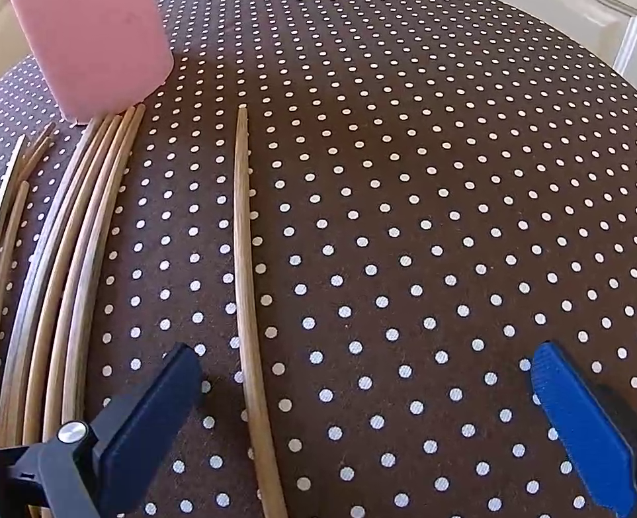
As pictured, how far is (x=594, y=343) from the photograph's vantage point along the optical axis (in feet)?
0.363

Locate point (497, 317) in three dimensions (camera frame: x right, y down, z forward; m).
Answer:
(0.057, 0.019, 0.121)

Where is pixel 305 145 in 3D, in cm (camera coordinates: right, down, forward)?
(-0.6, -4.9, 17.1)

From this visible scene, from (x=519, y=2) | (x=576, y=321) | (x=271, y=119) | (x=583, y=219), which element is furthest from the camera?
(x=519, y=2)

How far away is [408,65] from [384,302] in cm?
14.2

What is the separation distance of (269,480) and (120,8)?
0.215 m

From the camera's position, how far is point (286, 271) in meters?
0.139

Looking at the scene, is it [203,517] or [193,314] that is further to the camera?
[193,314]

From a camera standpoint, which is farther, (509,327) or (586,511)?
(509,327)

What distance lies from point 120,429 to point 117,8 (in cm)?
19.3

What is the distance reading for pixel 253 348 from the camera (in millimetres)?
120

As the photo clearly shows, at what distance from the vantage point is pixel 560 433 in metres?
0.084

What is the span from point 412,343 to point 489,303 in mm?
29

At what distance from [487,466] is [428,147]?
0.126m

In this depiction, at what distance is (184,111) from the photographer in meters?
0.195

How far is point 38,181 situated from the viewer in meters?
0.181

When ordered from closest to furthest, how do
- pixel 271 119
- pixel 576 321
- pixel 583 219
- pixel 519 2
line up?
pixel 576 321, pixel 583 219, pixel 271 119, pixel 519 2

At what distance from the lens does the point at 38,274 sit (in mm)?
142

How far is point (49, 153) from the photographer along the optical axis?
7.63 inches

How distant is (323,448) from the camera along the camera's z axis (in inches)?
4.18

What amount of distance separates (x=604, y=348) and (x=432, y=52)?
18.2 cm

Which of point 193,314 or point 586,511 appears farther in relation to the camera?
point 193,314

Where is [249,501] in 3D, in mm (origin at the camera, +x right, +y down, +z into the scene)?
(-21, 68, 99)
